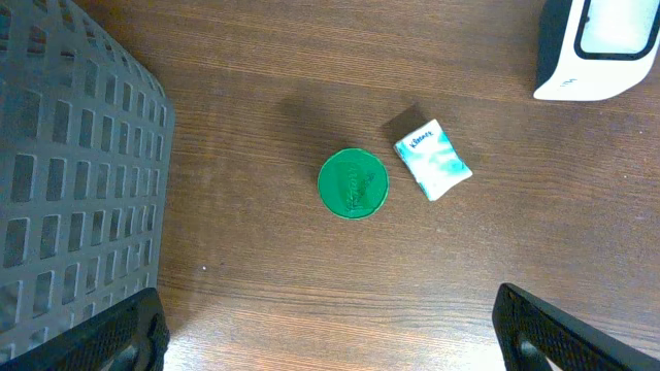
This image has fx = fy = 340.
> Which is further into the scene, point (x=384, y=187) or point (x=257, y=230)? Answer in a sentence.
Point (x=257, y=230) is more distant.
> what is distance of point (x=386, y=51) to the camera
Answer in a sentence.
Point (x=386, y=51) sits about 39.6 centimetres away.
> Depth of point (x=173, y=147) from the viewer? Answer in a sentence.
The depth is 40.2 centimetres.
